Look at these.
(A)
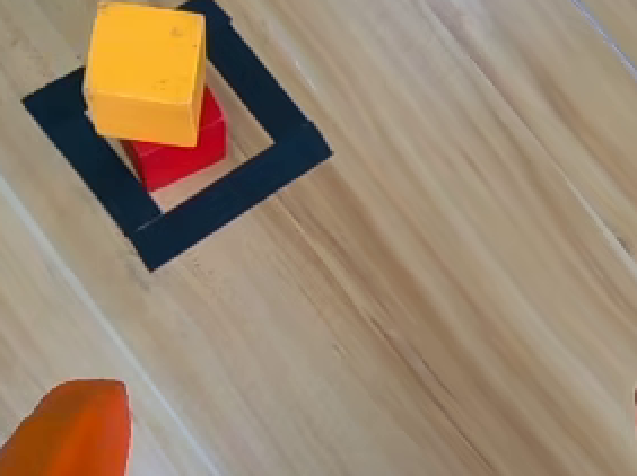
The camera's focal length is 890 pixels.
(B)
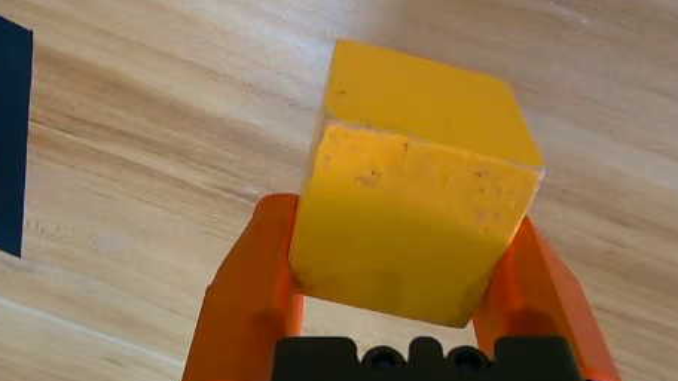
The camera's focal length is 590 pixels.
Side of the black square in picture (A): left.
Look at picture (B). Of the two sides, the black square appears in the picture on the left.
